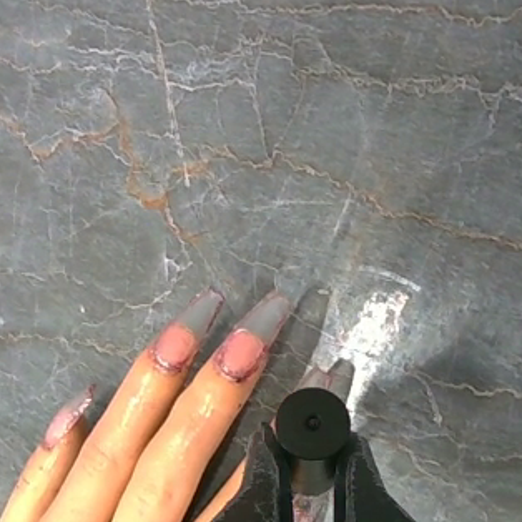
> is the black round cap thinner than 2.5cm across
yes
> Tell me the distance from the camera to the black round cap. Give it in cm. Tell me briefly.
Looks like 13.0cm.
